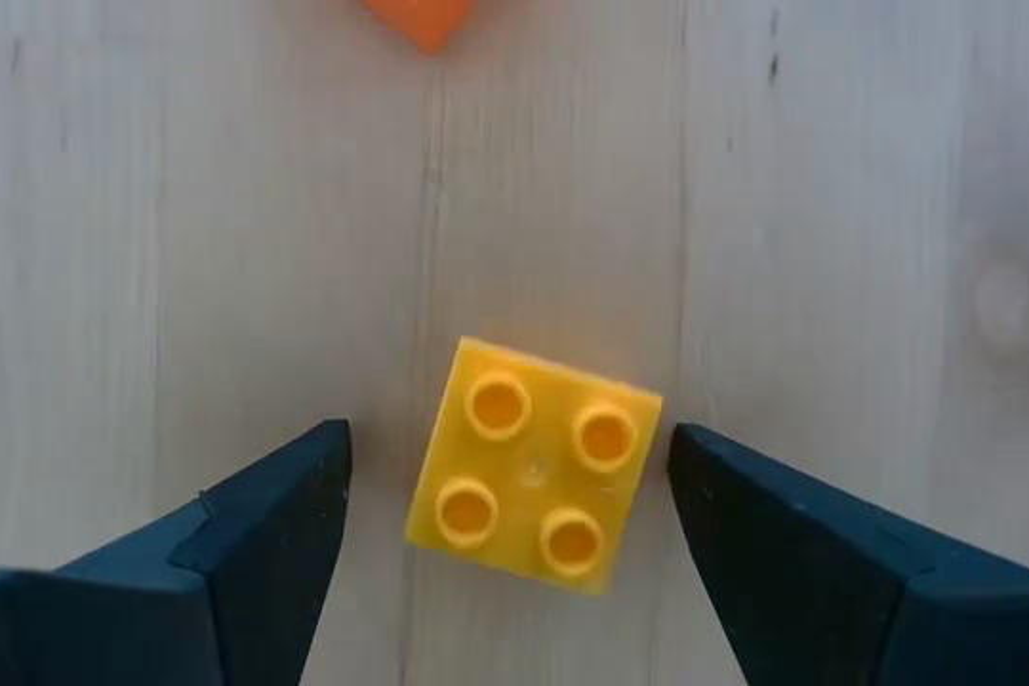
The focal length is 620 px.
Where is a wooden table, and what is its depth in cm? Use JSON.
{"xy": [124, 286], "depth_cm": 10.9}
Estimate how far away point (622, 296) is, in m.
0.110
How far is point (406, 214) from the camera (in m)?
0.109
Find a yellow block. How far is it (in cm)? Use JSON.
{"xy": [534, 467], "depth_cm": 9.0}
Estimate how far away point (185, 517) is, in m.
0.071
